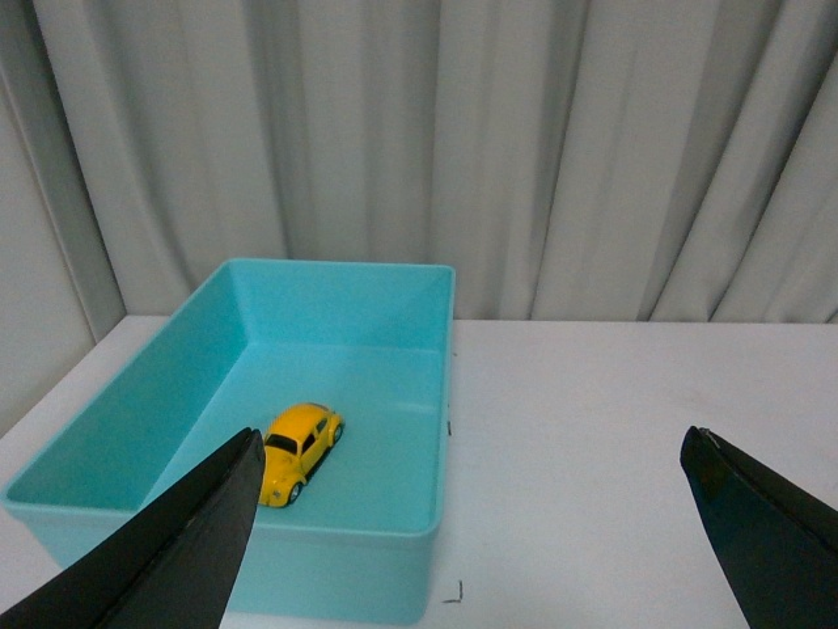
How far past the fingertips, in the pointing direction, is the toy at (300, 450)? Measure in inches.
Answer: 8
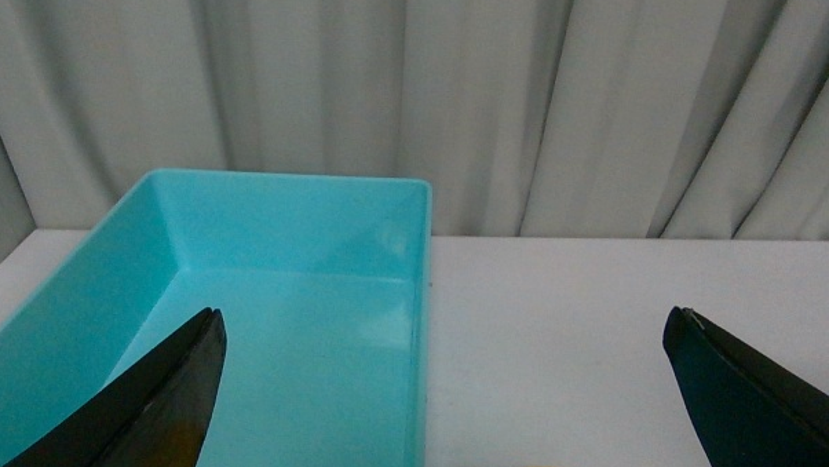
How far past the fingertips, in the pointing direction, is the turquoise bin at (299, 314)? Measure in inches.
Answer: 11
